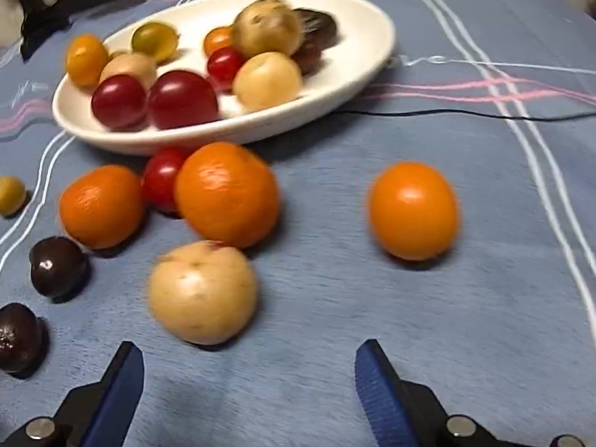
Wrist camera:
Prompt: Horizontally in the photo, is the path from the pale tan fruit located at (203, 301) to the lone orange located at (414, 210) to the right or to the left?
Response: right

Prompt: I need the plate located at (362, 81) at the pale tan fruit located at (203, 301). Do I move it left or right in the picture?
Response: left

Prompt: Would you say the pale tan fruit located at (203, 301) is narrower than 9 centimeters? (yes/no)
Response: Yes

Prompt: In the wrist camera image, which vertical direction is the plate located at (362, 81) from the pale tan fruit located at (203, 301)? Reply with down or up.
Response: up

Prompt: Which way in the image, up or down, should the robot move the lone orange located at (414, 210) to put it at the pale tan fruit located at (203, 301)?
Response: down

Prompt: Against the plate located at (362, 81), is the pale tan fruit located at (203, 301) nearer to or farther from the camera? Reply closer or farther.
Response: closer

